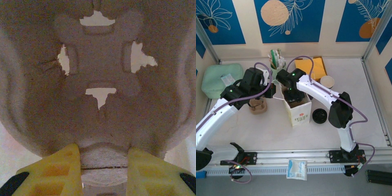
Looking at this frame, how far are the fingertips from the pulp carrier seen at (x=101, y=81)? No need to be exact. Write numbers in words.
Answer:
five centimetres
